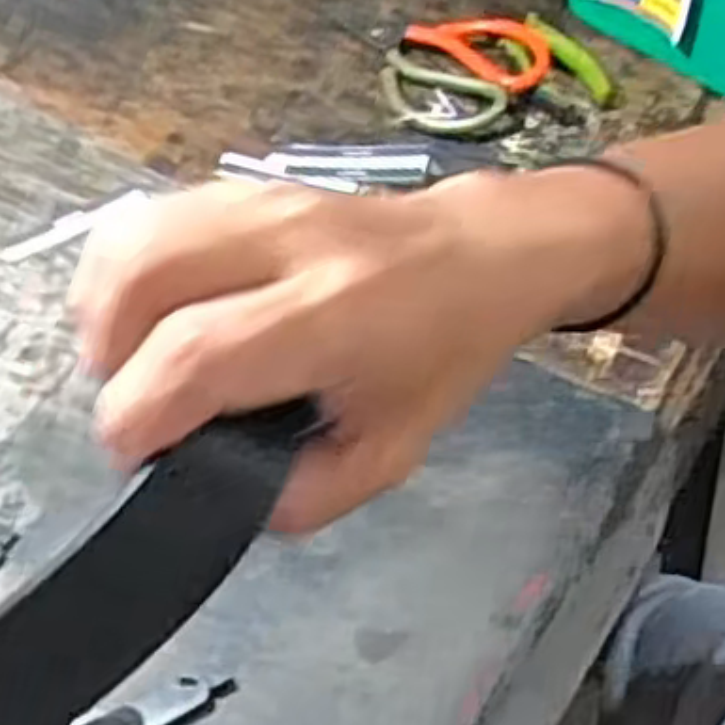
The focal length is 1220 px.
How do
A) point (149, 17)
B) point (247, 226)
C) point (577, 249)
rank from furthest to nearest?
1. point (149, 17)
2. point (577, 249)
3. point (247, 226)

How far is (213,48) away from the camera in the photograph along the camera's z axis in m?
0.827

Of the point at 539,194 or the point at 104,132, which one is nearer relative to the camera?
the point at 539,194

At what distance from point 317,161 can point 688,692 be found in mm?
373

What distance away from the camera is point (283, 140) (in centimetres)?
75.9

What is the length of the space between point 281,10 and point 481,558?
0.449 metres

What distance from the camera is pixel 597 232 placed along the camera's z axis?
359 mm

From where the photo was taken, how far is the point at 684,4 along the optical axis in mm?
723

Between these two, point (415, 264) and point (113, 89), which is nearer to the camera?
point (415, 264)

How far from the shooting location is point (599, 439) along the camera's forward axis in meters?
0.596

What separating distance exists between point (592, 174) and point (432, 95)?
0.393m

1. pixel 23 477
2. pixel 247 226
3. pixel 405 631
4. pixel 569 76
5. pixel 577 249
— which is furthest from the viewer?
pixel 569 76

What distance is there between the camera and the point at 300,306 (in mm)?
272

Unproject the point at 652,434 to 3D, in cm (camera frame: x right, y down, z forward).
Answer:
(14.3, 3.5, 59.9)

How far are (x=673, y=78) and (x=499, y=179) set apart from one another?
1.392 feet

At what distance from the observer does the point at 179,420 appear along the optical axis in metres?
0.267

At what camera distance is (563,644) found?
0.557 meters

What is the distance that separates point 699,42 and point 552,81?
0.091 meters

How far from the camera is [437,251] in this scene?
31.4 cm

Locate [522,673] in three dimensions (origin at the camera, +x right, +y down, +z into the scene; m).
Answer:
(0.070, 0.136, 0.540)

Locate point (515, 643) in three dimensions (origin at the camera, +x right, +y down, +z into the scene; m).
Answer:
(0.067, 0.123, 0.541)

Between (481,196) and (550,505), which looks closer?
(481,196)

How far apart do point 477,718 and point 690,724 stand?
7.57 inches
